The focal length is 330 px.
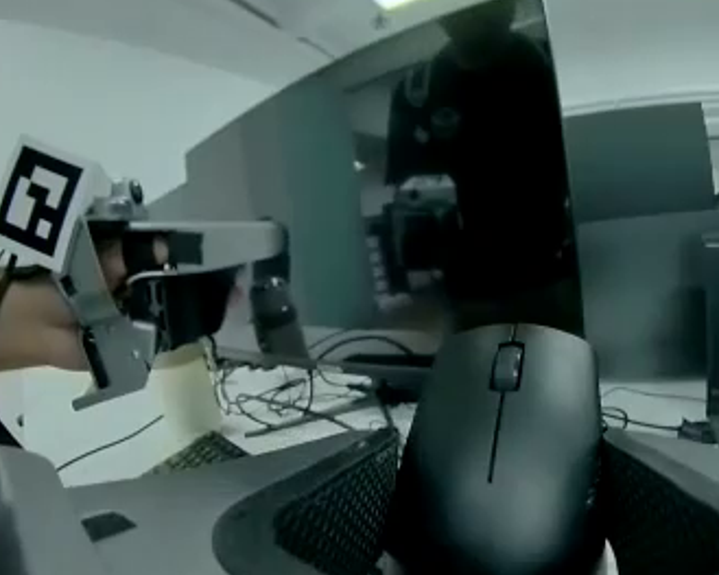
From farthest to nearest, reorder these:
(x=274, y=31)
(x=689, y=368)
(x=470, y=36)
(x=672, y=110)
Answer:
1. (x=274, y=31)
2. (x=672, y=110)
3. (x=689, y=368)
4. (x=470, y=36)

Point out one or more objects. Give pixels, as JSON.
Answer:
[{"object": "mouse", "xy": [497, 521]}]

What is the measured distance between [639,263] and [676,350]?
14.8 cm

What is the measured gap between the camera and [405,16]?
2.923 metres

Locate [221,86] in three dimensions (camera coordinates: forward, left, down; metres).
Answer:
(2.634, 1.257, -1.604)

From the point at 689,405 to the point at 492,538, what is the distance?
1.449 ft

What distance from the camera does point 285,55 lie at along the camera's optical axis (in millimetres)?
3104

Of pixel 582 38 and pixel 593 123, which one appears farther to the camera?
pixel 582 38

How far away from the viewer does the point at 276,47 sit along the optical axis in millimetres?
3027

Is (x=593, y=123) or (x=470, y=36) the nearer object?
(x=470, y=36)

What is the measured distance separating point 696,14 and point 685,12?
0.115 meters

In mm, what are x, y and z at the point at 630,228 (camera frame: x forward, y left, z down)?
(344, -364, -81)

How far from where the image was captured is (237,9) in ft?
8.531

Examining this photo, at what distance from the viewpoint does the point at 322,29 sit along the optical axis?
3.290 m

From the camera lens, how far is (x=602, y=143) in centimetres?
47.1

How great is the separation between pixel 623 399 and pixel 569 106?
3.030m

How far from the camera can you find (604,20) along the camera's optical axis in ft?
6.711

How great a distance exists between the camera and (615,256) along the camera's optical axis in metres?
0.363
